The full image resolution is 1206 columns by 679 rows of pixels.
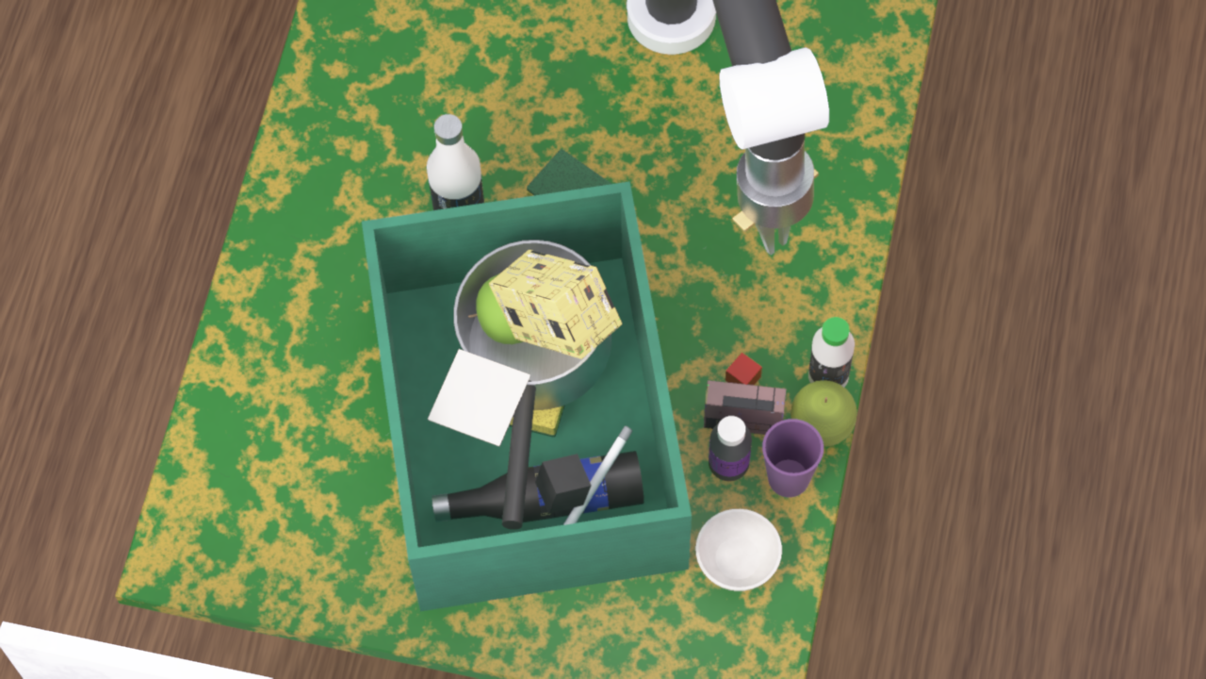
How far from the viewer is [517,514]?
2.831m

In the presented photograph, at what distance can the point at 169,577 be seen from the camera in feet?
9.712

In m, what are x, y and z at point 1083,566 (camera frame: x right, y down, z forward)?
(0.697, 0.329, 3.873)

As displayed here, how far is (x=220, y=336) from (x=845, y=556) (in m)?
1.175

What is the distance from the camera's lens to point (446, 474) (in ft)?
9.851

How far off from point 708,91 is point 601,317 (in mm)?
443

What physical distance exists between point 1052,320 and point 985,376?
14.2 centimetres

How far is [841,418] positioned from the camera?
9.716ft

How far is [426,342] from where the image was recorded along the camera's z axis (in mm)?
3069

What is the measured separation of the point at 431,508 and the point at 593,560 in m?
0.217

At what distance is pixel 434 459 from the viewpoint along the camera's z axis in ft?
9.876

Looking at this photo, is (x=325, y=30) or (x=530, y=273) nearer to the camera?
(x=530, y=273)

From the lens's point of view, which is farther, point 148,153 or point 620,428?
point 148,153

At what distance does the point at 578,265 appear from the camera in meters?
2.876

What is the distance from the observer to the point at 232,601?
2.948 m

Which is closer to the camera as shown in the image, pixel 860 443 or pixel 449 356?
pixel 449 356

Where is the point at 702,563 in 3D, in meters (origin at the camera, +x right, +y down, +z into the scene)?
(0.109, 0.246, 2.933)
